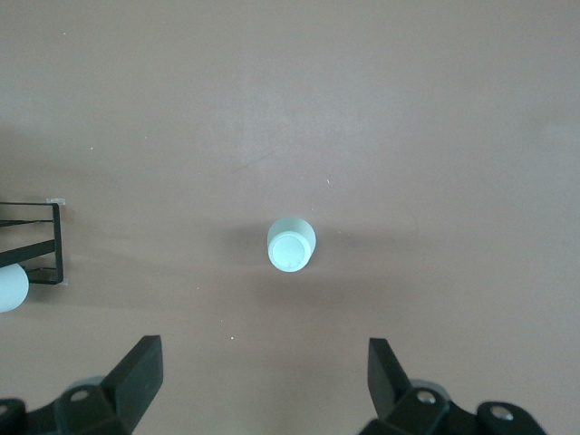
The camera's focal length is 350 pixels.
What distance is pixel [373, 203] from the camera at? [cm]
Looks like 53.5 centimetres.
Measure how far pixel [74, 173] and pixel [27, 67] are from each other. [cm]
Roughly 17.0 centimetres in a straight line.
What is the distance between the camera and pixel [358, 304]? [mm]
Estimated at 559 millimetres.
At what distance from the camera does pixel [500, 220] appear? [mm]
Somewhere near 531 millimetres.
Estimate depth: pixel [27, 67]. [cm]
52.8 centimetres.
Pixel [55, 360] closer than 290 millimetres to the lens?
nope
